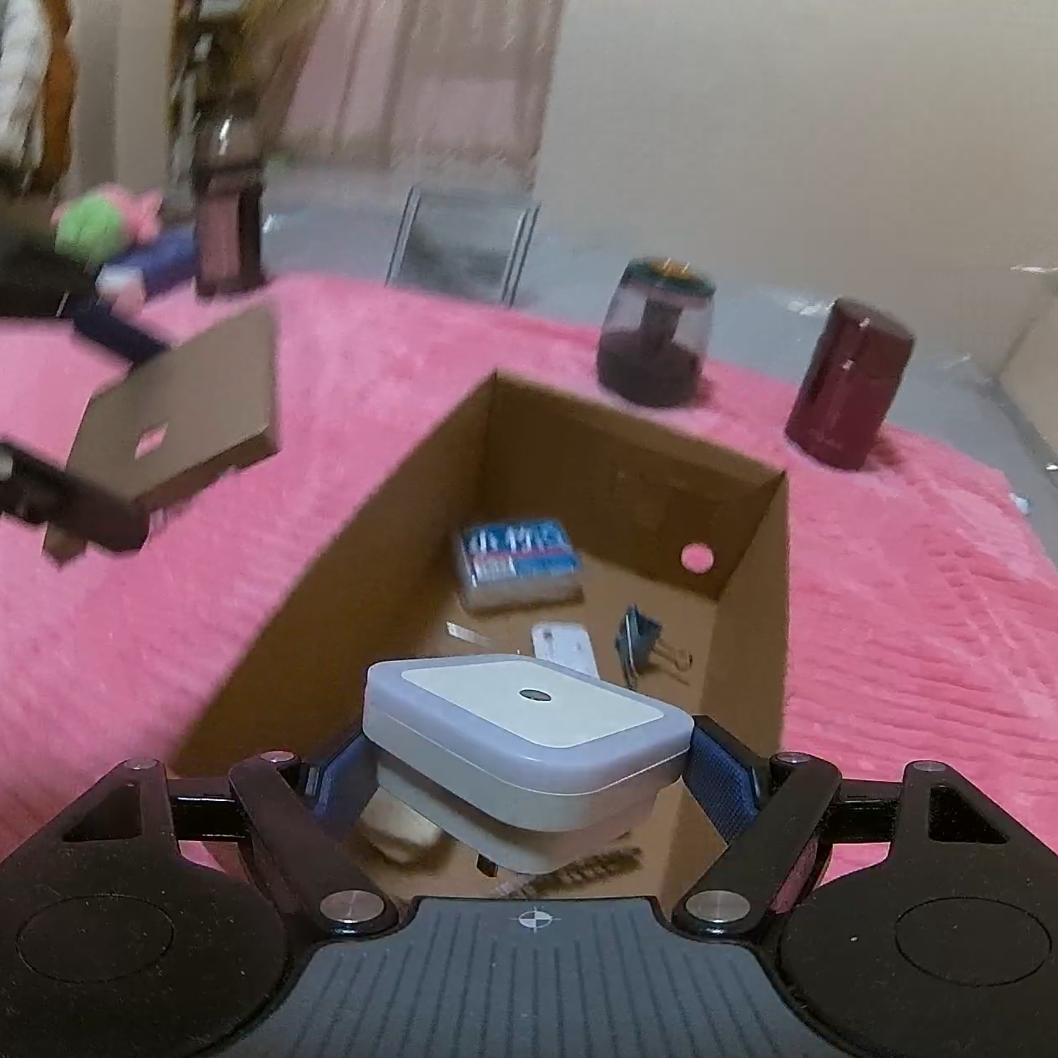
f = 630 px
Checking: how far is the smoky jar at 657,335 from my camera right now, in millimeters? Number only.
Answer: 642
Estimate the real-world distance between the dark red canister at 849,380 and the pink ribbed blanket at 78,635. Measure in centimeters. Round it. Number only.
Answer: 77
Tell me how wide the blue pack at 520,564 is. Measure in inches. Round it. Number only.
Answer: 3
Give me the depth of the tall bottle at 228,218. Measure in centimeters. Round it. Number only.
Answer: 73
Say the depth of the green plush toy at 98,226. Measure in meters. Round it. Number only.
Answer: 0.71
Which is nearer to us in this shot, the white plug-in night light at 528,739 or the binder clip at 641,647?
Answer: white plug-in night light
